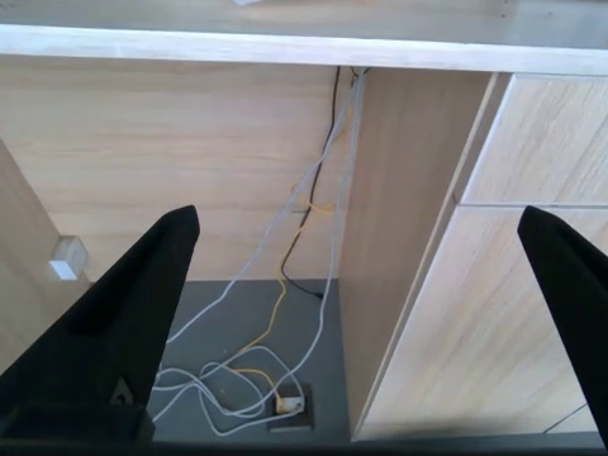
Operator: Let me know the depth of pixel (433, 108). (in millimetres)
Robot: About 415 millimetres.
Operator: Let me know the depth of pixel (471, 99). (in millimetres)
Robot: About 322 millimetres.
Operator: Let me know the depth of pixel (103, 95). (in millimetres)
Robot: About 819 millimetres.
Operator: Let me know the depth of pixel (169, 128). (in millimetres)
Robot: About 869 millimetres.
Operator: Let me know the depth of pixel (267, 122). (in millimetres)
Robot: About 856 millimetres.
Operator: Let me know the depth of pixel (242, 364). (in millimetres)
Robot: About 1079 millimetres.
